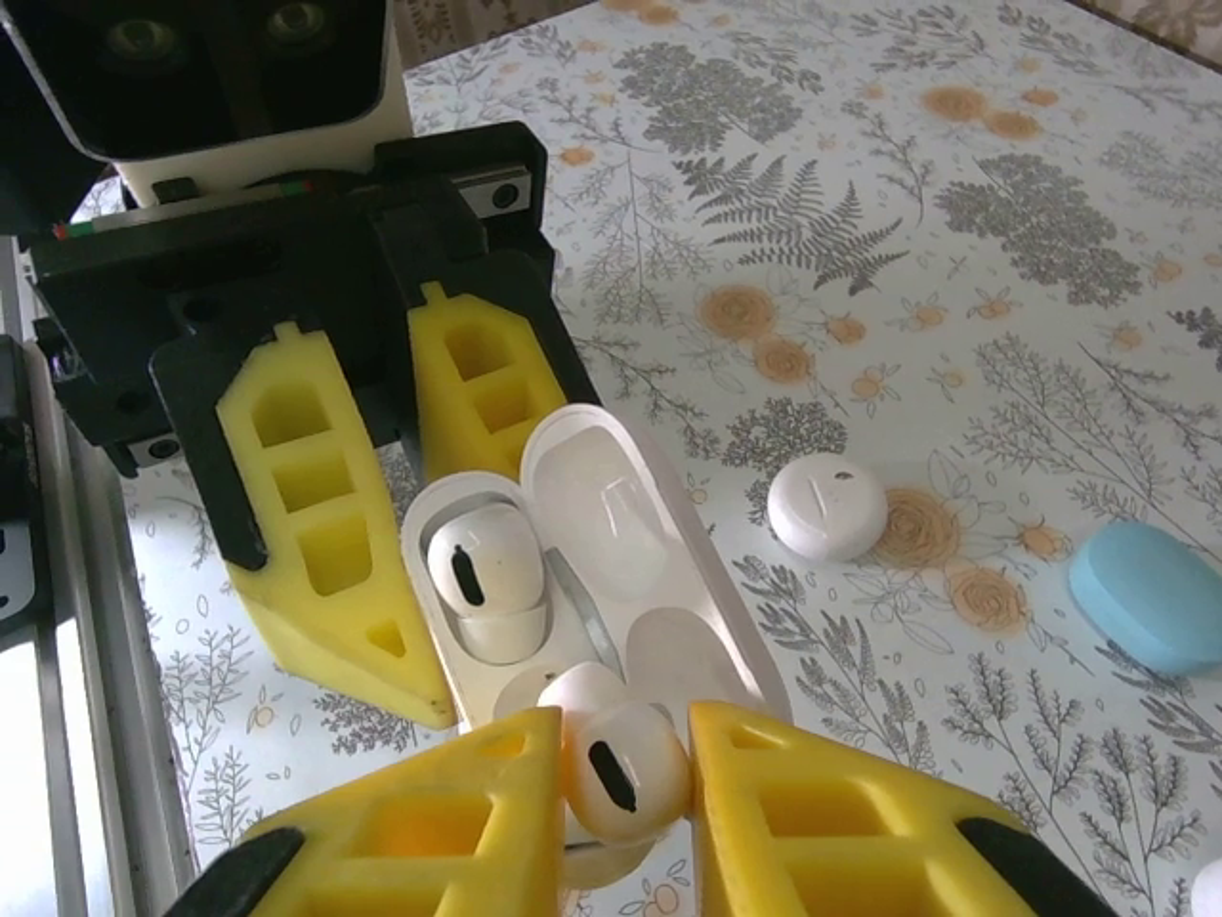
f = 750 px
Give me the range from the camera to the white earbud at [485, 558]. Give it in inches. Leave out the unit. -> 3.9
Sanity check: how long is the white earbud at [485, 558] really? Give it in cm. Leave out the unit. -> 2.1
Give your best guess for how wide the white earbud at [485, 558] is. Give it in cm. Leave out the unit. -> 1.4
